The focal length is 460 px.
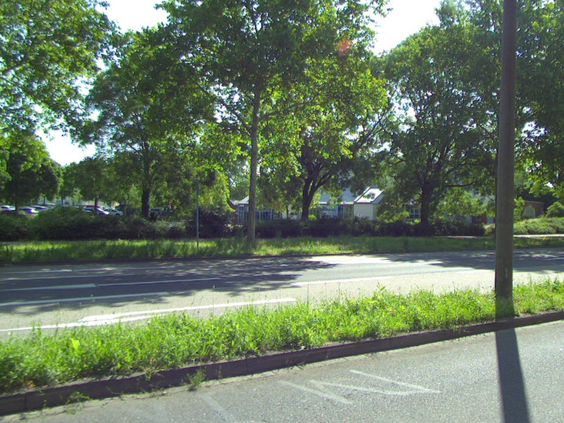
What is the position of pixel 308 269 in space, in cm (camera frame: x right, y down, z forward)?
(83, 173, 1411)

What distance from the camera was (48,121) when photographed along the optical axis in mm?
19495

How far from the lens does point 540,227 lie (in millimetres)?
50986

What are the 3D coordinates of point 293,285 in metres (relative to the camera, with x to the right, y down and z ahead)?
(0.28, 1.65, 10.59)

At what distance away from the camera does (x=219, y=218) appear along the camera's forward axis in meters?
29.2

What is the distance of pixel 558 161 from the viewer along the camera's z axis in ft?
117

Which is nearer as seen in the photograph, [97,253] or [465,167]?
[97,253]

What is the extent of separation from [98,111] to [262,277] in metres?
22.5

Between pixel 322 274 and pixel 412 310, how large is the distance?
21.8 ft

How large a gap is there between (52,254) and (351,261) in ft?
33.6

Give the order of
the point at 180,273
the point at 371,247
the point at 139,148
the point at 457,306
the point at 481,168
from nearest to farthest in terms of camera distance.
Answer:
1. the point at 457,306
2. the point at 180,273
3. the point at 371,247
4. the point at 139,148
5. the point at 481,168

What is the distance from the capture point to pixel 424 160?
40.3 meters

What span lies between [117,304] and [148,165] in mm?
24324

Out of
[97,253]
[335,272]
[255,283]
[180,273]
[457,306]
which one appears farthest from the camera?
[97,253]

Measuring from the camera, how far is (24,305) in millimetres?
7885

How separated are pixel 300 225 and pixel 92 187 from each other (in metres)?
13.7

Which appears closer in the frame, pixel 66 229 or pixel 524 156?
pixel 66 229

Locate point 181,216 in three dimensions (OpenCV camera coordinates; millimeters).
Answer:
(-7158, 319, 32772)

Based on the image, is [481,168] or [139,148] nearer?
[139,148]

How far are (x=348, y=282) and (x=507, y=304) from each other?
442cm

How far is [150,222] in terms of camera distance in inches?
1200

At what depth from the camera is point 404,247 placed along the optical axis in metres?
23.2

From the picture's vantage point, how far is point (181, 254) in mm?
17219
